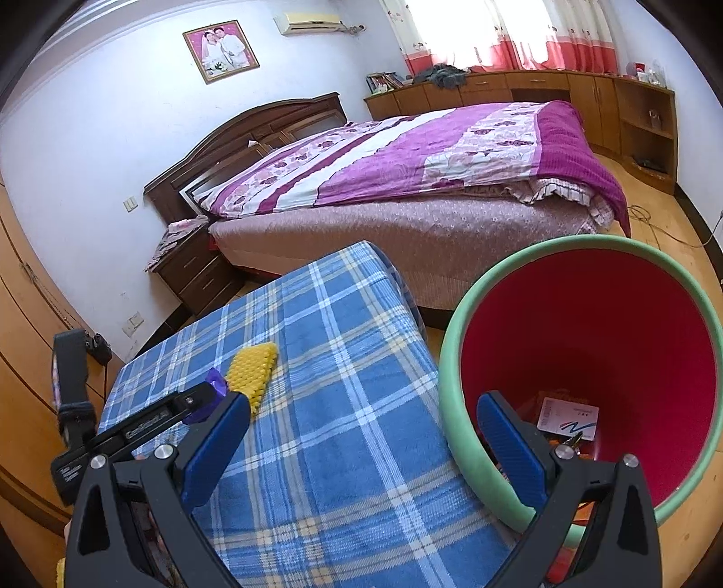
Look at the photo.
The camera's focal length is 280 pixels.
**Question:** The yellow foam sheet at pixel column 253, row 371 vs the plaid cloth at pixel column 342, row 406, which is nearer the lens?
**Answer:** The plaid cloth.

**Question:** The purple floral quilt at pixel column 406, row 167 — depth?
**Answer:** Approx. 66.4 centimeters.

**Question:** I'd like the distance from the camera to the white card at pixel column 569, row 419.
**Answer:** Approx. 27.0 centimeters.

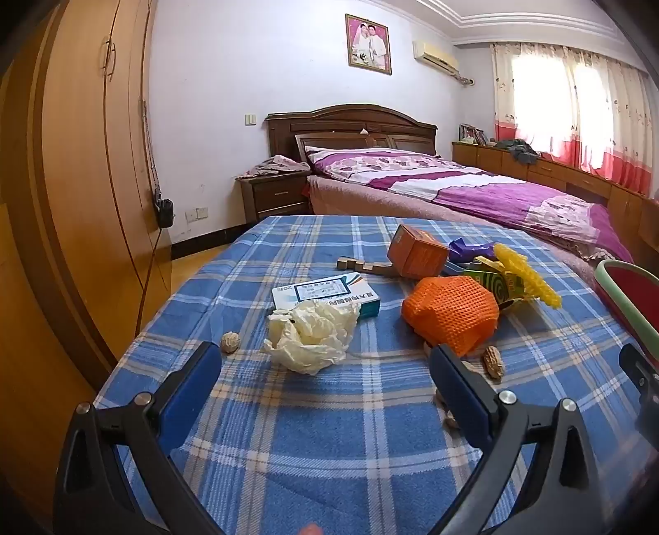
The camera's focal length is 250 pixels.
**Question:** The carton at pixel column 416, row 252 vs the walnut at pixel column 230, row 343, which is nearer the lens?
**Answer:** The walnut.

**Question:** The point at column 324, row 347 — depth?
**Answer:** Approx. 13.9 centimeters.

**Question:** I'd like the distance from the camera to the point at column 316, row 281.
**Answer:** Approx. 24.4 centimeters.

